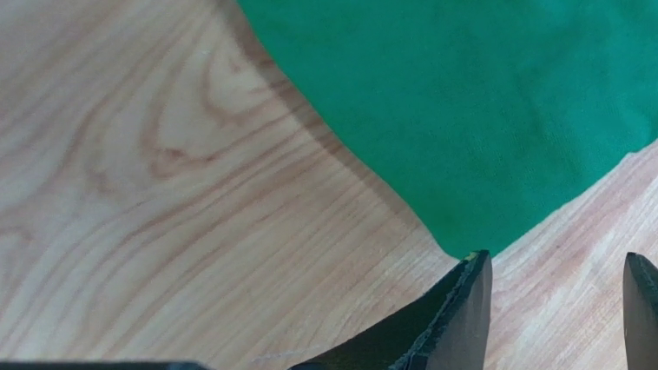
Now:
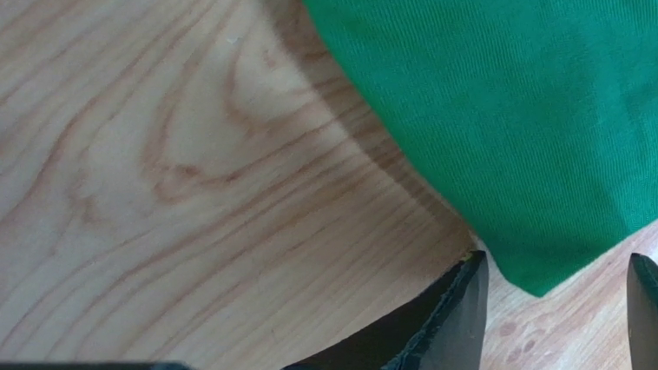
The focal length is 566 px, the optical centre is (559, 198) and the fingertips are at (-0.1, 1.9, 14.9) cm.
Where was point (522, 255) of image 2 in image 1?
[453, 227]
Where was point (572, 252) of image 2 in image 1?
[495, 221]
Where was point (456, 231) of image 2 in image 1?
[401, 210]
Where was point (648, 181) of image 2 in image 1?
[552, 153]
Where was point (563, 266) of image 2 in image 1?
[492, 237]
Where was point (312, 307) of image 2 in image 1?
[280, 272]
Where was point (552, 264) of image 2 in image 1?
[481, 235]
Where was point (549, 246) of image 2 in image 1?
[472, 215]
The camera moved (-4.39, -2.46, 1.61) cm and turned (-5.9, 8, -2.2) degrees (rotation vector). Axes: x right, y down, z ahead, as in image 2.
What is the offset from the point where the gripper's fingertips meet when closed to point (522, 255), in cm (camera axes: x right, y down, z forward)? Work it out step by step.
Same point in image 1: (453, 227)
Lens distortion: small
Corrected for the turn = (453, 227) rotated by (5.9, -8, 2.2) degrees = (368, 163)
Parallax in x = 368 - 522 = -154 px
Pixels from centre = 368 - 559 = -191 px
Depth = (focal length · move right - pixels from centre · move ahead) / parallax = (566 · (-4.39) - (-191) · 1.61) / (-154) = (-2484.74 - (-307.51)) / (-154) = -2177.23 / (-154) = 14.1 cm
Right of the camera = (x - centre x) · depth / focal length = (522 - 559) · 14.1 / 566 = -0.9 cm
Down from the camera = (y - centre y) · depth / focal length = (255 - 198) · 14.1 / 566 = 1.4 cm
Offset = (right, down, depth) - fingertips = (-0.9, 1.4, 14.1) - (-0.1, 1.9, 14.9) = (-0.8, -0.5, -0.8) cm
Between the fingers? yes
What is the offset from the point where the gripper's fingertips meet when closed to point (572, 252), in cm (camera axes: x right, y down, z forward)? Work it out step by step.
Same point in image 1: (495, 221)
Lens distortion: small
Corrected for the turn = (495, 221) rotated by (5.9, -8, 2.2) degrees = (413, 158)
Parallax in x = 413 - 572 = -159 px
Pixels from centre = 413 - 559 = -146 px
Depth = (focal length · move right - pixels from centre · move ahead) / parallax = (566 · (-4.39) - (-146) · 1.61) / (-159) = (-2484.74 - (-235.06)) / (-159) = -2249.68 / (-159) = 14.1 cm
Right of the camera = (x - centre x) · depth / focal length = (572 - 559) · 14.1 / 566 = 0.3 cm
Down from the camera = (y - centre y) · depth / focal length = (252 - 198) · 14.1 / 566 = 1.3 cm
Offset = (right, down, depth) - fingertips = (0.3, 1.3, 14.1) - (-0.1, 1.9, 14.9) = (0.4, -0.6, -0.8) cm
Between the fingers? yes
